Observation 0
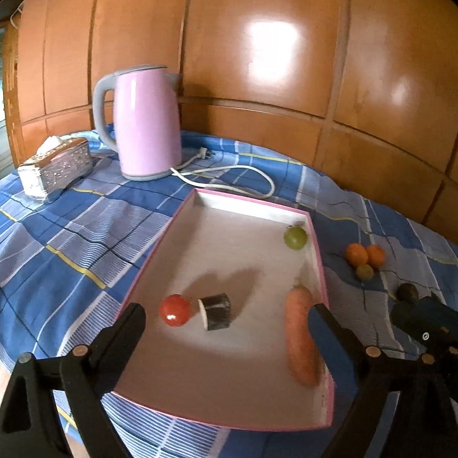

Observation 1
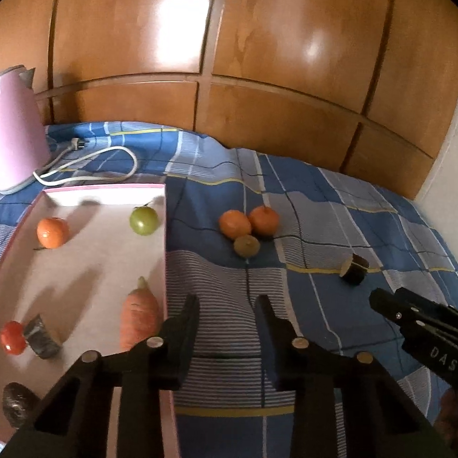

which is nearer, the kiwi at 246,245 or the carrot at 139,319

the carrot

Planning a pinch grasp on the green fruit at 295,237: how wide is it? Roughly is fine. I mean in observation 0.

3 cm

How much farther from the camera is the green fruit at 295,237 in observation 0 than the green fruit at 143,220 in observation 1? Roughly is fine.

6 cm

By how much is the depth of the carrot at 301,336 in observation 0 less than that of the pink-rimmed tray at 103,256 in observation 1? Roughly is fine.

3 cm

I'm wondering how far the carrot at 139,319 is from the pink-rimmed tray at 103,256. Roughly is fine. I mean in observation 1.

10 cm

